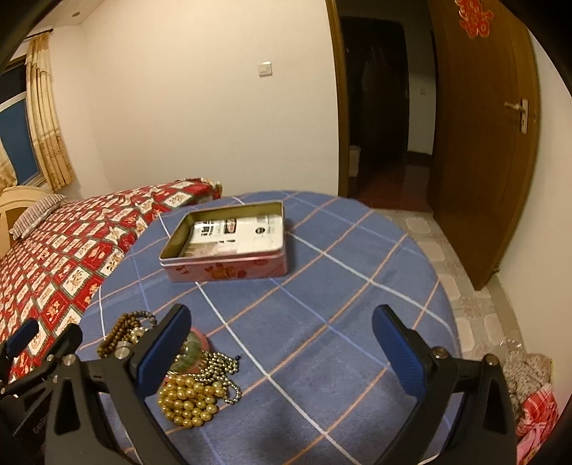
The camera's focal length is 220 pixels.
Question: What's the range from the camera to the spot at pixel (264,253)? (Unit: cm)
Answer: That's 28.8 centimeters.

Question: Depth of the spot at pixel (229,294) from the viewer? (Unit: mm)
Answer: The depth is 295 millimeters.

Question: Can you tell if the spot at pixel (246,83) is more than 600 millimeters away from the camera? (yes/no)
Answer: yes

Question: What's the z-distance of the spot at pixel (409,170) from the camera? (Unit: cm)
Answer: I'd say 225.4 centimeters.

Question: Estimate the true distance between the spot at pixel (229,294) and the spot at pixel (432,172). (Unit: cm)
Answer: Somewhere around 188.7 centimeters.

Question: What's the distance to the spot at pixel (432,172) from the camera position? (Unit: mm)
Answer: The depth is 1436 millimeters.

